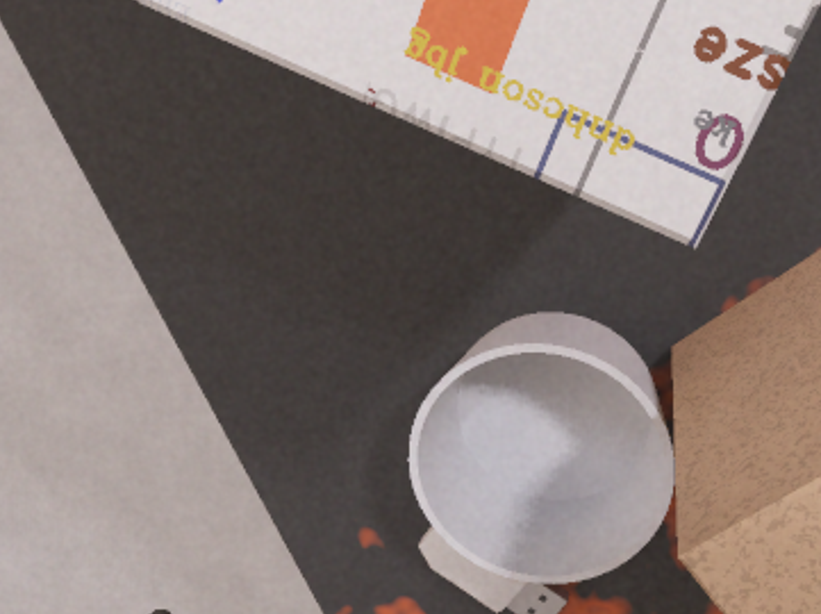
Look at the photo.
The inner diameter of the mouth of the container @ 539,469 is 5.4 centimeters.
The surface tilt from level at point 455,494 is 84°.
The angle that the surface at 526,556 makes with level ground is 84°.
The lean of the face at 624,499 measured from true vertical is 6°.
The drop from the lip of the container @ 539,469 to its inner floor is 3.0 centimeters.
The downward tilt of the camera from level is 67°.
